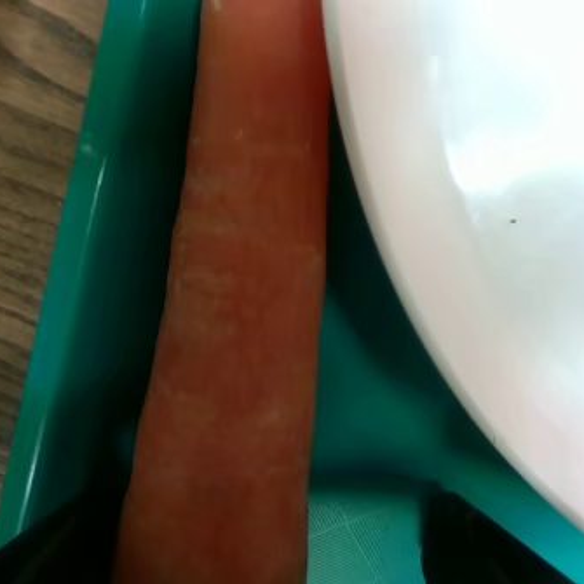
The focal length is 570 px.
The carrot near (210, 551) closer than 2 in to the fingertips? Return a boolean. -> True
